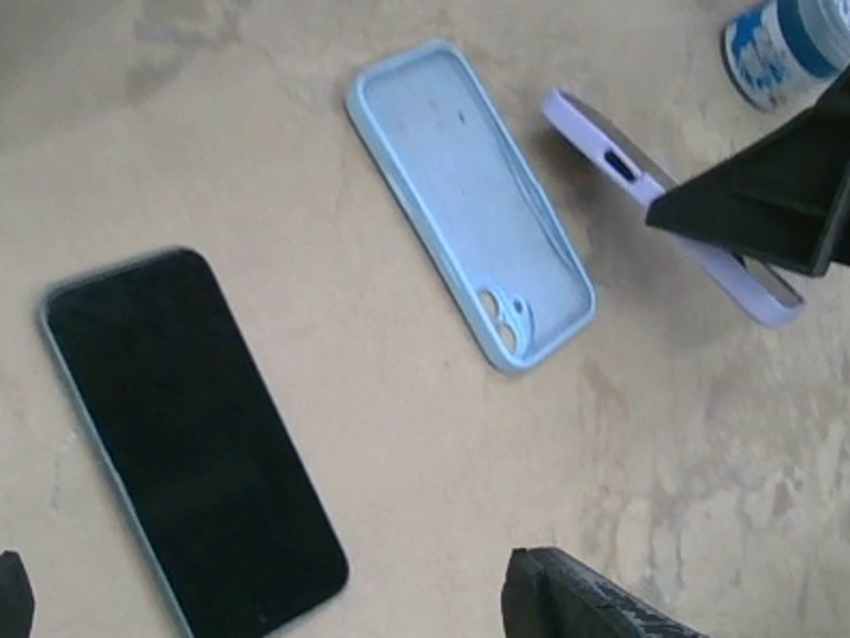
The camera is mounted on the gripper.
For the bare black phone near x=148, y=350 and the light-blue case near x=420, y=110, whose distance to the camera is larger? the light-blue case
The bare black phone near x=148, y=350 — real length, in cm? 14.3 centimeters
